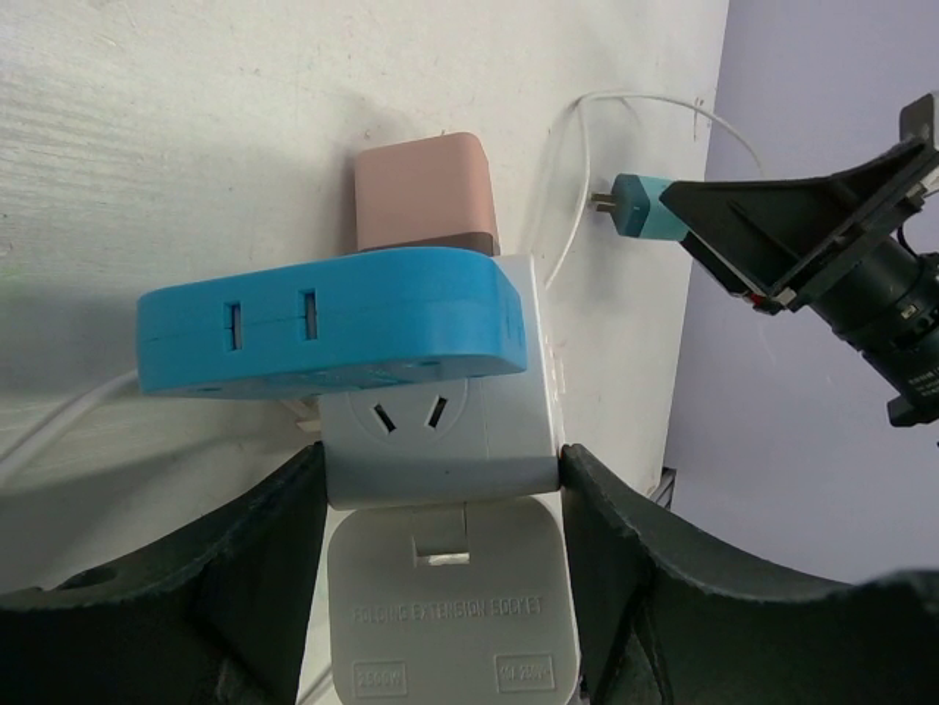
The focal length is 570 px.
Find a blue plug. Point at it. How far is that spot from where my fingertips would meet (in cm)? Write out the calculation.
Where the fingertips would meet: at (447, 452), depth ≈ 14.8 cm
Blue plug: at (634, 206), depth ≈ 35.6 cm
Forward = object depth - fingertip depth = 35.6 - 14.8 = 20.8 cm
Right of the fingertips ≈ 10.5 cm
Down from the fingertips ≈ -11.8 cm
Distance = √(forward² + right² + down²) = √(20.8² + 10.5² + (-11.8)²) = 26.1 cm
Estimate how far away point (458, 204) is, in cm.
17.3
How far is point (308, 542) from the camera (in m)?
0.13
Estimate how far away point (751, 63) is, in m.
0.70
